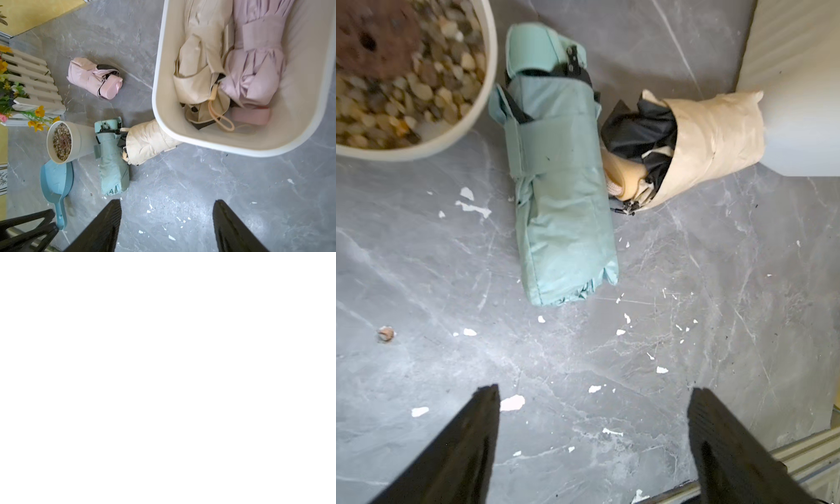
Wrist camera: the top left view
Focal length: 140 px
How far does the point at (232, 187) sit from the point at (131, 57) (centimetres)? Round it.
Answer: 36 cm
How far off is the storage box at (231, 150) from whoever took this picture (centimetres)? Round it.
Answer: 15 cm
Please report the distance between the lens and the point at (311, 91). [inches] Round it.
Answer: 5 in
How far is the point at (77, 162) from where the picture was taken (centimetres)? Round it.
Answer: 42 cm
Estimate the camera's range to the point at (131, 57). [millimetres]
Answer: 358 mm
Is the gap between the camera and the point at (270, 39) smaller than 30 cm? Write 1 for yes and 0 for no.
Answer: 1
